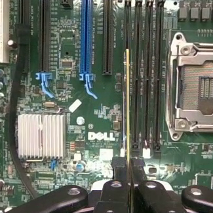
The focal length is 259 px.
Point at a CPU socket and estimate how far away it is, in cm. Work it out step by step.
Pixel: (208, 82)
Opposite edges: (206, 131), (209, 43)
Size in pixels = √((209 − 206)² + (131 − 43)²) = 88 px
Physical size ≈ 8.3 cm
Distance = focal length × physical size ÷ size in pixels = 259 × 8.3 ÷ 88 = 24.4 cm
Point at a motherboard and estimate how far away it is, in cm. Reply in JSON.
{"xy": [67, 124], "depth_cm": 25.4}
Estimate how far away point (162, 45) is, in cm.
24.5
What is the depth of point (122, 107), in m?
0.25
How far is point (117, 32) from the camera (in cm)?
24.6
